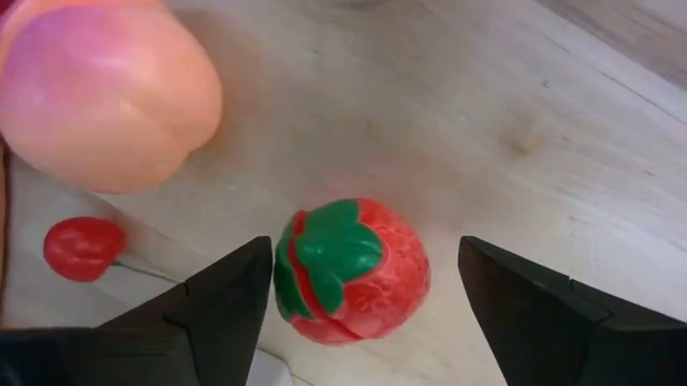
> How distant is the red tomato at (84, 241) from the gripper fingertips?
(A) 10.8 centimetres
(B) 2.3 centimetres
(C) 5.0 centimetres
(A)
